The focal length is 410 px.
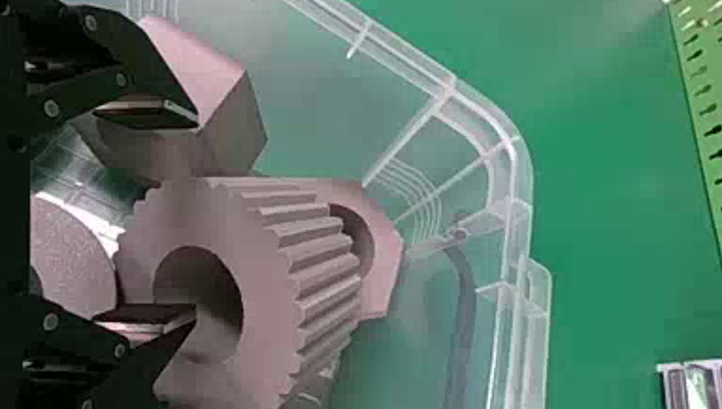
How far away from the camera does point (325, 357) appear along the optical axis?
16.9 centimetres

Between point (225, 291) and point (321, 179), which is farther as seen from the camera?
point (321, 179)

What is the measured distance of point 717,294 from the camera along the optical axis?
1.580ft

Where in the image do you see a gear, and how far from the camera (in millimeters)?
[278,289], 148 millimeters

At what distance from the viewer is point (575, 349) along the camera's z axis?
35.3cm

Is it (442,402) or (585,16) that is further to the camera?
(585,16)

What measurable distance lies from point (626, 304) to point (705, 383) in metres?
0.09

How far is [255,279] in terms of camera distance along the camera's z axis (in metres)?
0.15

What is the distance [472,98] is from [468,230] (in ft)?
0.21

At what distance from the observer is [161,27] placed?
19.4cm

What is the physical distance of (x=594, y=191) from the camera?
1.528 ft

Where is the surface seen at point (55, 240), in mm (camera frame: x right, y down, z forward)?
(-128, 15, 172)

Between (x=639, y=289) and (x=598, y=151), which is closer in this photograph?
(x=639, y=289)

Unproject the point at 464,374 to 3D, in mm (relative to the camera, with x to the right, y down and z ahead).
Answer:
(39, 65, 152)

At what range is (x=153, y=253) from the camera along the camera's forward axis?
0.566ft

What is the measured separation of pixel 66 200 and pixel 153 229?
0.10 meters

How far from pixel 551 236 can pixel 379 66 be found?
29.5cm

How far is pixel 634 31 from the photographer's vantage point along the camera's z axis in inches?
28.33
